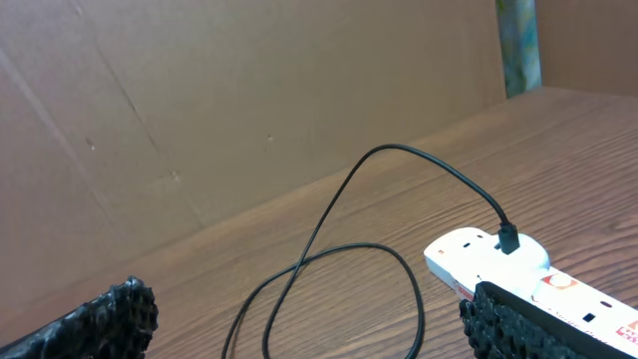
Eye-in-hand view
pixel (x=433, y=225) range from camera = 40 cm
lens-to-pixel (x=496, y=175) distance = 44 cm
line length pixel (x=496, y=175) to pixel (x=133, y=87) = 59 cm
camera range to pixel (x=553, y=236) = 32 cm
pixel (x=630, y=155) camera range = 38 cm
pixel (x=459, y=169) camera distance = 49 cm
